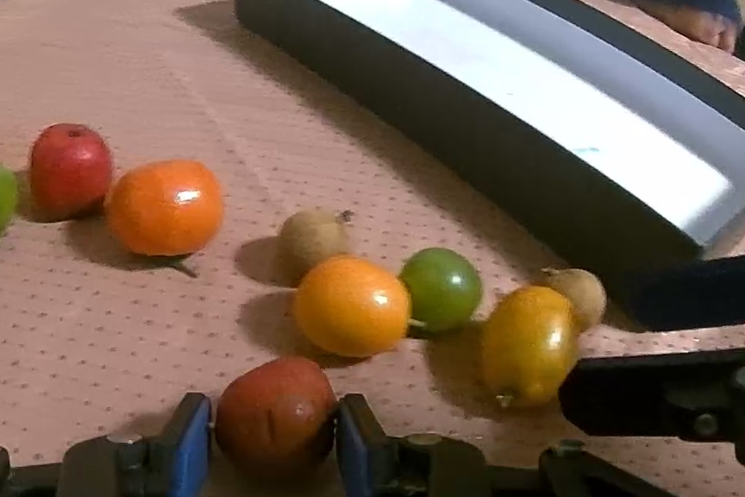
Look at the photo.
[request] Would the red apple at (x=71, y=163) be right of centre in a horizontally flipped copy of this image?
a: no b: yes
[reply] b
[request] If the left half of the photo were blacked out, could you still see the part of the dark box at (x=609, y=144)?
a: no b: yes
[reply] b
[request] Would a robot be mistaken if it reported that the orange fruit at (x=350, y=304) appears right of the red apple in the camera image?
a: yes b: no
[reply] b
